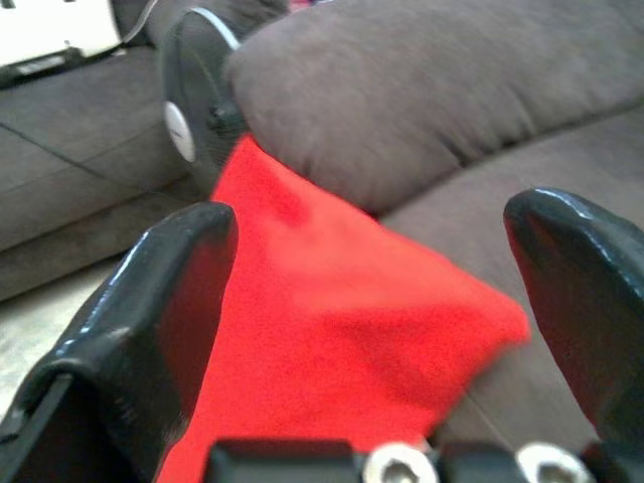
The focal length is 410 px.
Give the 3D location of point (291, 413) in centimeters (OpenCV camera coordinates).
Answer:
(-2.1, 13.2, 30.5)

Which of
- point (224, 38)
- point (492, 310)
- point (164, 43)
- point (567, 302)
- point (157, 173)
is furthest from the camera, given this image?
point (157, 173)

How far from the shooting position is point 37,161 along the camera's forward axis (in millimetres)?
774

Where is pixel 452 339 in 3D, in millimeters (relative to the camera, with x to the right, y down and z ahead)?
(81, 63, 249)

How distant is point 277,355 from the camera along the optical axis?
1.006ft

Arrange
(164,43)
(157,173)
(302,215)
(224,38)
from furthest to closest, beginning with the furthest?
1. (157,173)
2. (164,43)
3. (224,38)
4. (302,215)

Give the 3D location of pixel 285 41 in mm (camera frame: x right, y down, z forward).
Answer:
(-33, -188, 392)

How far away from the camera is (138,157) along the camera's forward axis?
0.834m

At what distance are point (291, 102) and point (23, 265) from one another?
2.657ft

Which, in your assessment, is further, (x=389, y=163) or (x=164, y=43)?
(x=164, y=43)

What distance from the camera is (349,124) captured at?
1.179 ft

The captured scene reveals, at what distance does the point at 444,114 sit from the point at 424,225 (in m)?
0.109

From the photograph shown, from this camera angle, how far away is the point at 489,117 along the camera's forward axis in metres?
0.394

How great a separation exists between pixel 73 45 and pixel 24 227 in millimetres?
447

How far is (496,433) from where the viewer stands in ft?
0.911

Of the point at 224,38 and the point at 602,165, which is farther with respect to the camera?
the point at 224,38

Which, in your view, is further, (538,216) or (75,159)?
(75,159)

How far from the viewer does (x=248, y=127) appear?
437 mm

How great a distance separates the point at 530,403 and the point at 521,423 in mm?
15

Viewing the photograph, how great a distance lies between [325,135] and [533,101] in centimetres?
22.3

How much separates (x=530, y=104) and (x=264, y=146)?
0.271 metres

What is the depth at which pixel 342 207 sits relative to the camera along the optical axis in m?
0.314

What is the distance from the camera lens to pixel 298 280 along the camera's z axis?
0.300 m
